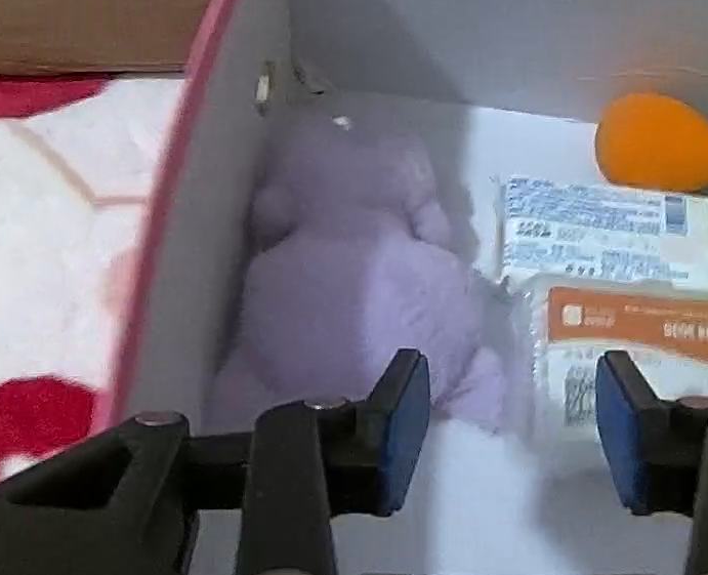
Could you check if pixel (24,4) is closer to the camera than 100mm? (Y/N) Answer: N
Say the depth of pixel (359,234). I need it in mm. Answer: 234mm
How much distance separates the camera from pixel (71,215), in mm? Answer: 273mm
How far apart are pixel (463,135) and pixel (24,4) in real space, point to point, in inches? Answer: 7.1in
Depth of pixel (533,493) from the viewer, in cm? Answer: 24.1cm
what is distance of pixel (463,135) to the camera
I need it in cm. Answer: 28.8cm
